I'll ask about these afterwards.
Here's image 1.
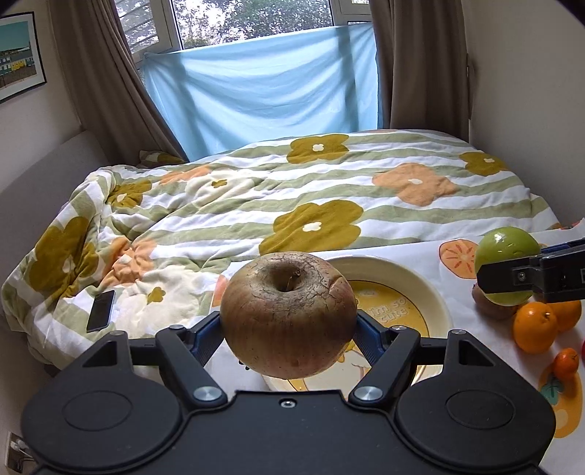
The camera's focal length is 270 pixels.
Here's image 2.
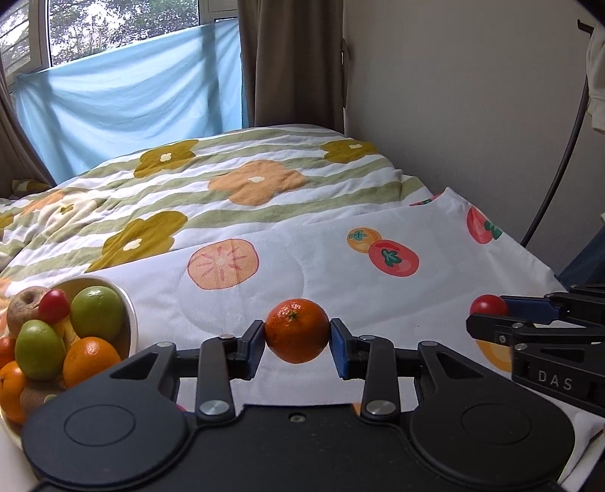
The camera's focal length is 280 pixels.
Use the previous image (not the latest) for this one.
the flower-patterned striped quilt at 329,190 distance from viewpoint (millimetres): 862
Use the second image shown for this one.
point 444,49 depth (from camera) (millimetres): 645
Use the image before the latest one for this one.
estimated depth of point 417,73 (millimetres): 1073
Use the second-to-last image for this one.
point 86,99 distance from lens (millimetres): 1073
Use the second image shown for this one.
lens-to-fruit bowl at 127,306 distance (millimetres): 220
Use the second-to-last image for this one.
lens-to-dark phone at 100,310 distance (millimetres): 622
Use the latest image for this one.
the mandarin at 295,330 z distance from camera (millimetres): 137
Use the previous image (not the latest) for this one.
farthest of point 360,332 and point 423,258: point 423,258
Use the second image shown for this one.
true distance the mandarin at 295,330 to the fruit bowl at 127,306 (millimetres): 174
